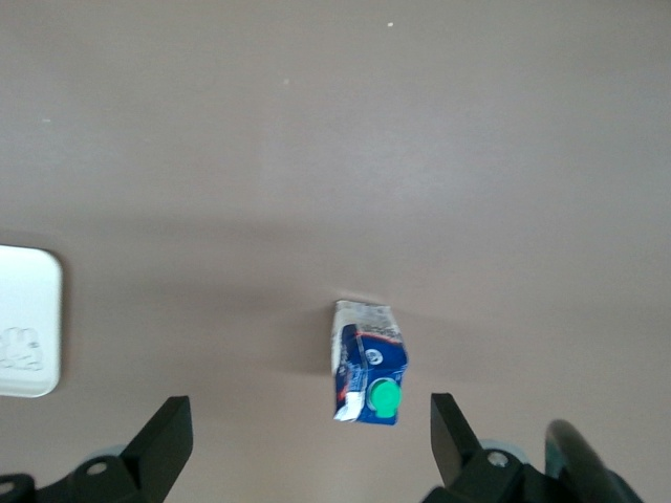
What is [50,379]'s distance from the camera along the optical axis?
0.590 metres

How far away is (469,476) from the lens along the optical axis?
9.8 cm

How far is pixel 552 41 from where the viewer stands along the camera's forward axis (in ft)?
1.783

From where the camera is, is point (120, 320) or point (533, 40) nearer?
point (533, 40)

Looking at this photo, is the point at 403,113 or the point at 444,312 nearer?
the point at 403,113

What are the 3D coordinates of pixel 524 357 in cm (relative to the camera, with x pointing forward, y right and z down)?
(61.1, 28.3, 15.9)

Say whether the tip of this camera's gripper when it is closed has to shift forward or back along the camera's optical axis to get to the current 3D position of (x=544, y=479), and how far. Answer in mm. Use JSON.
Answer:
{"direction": "back", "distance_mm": 59}

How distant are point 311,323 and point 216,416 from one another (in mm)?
207

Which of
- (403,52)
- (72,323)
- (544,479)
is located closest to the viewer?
(544,479)

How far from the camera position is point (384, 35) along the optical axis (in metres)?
0.537

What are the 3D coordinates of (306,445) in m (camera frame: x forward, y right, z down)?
(0.624, -0.048, 0.298)

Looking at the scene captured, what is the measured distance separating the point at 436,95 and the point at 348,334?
13.50 inches

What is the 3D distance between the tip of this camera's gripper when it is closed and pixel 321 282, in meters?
0.423

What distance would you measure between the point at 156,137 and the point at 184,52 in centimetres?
11.8

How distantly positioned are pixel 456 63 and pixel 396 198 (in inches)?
7.79

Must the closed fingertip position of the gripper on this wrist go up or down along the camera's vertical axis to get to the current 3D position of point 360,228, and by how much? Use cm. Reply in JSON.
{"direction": "up", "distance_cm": 9.4}

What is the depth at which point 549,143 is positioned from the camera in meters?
0.564

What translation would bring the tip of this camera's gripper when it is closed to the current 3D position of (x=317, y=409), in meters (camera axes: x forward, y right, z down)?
(0.451, -0.021, 0.178)

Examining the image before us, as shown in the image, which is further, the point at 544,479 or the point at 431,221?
the point at 431,221

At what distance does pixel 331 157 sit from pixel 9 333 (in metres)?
0.527

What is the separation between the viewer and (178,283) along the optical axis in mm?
580

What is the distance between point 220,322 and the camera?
0.590 meters

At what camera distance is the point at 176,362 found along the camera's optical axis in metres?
0.597

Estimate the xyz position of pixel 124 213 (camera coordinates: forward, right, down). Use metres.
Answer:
(0.564, -0.299, -0.056)

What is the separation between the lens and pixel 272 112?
1.800ft

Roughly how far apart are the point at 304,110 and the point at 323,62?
0.068 m

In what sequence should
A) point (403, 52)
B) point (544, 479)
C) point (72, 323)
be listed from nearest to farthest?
1. point (544, 479)
2. point (403, 52)
3. point (72, 323)
